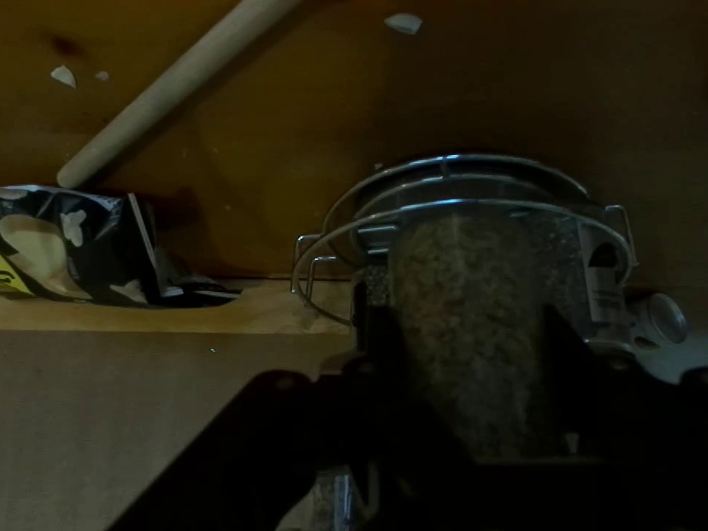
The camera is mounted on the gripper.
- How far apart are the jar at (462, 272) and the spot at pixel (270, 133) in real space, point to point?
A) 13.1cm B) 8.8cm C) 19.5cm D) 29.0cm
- A
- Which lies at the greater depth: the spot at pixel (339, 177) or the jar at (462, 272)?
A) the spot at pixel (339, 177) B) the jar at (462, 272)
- A
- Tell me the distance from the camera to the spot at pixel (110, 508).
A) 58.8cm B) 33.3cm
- B
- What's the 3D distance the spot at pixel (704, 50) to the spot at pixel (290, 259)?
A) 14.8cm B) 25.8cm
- B
